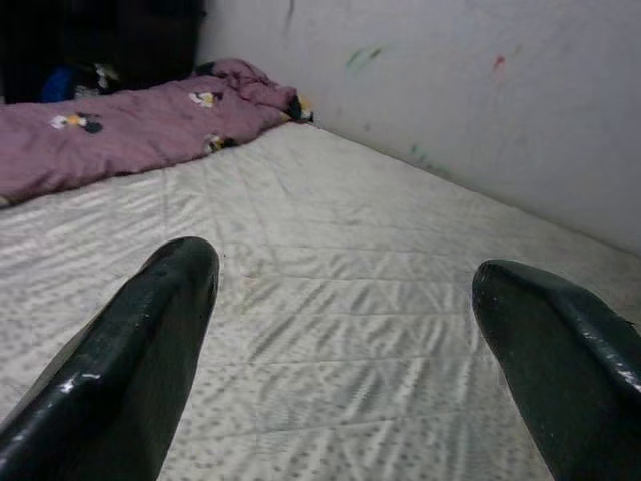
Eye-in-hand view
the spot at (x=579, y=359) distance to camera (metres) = 0.065
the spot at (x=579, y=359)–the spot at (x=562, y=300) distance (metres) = 0.012
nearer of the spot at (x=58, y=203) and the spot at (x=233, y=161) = spot at (x=58, y=203)
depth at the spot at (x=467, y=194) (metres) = 1.306
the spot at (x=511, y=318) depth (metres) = 0.087
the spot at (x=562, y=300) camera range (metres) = 0.073
